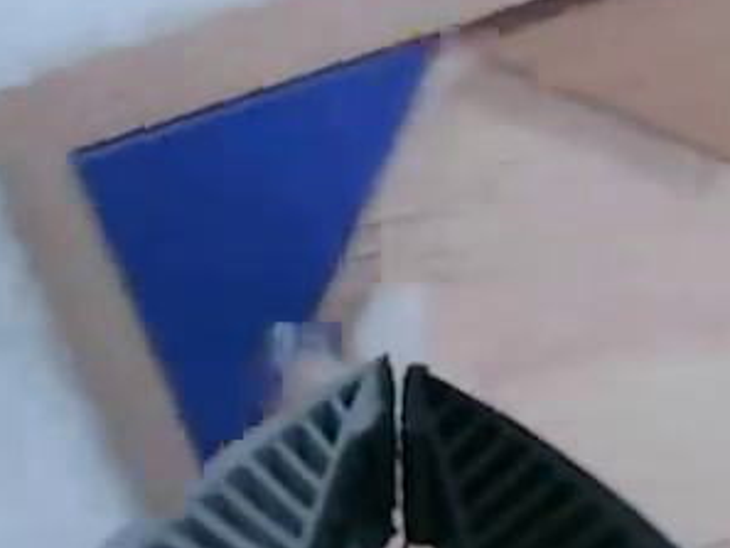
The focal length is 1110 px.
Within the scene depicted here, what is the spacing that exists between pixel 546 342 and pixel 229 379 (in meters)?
0.043

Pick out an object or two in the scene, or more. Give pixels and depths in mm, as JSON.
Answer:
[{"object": "tan triangle", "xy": [684, 45], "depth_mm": 139}, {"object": "blue triangle", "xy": [249, 207], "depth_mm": 144}]

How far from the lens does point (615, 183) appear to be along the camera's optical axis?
0.145m

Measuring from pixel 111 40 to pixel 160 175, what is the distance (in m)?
0.021

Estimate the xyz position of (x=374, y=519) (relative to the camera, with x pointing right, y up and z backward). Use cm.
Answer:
(0.1, -2.6, -11.8)

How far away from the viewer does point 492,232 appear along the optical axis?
0.148 meters

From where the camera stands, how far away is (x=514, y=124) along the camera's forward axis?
14.5cm

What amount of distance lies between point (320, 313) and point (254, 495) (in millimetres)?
46

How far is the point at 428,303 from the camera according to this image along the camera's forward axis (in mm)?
151

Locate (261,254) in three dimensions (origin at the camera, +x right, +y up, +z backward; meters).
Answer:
(-0.013, 0.003, -0.145)

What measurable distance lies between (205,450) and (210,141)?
41 mm

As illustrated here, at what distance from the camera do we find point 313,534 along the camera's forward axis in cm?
10.0

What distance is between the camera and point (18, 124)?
0.479ft

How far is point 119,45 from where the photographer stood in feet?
0.494

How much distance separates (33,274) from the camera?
15.1 cm
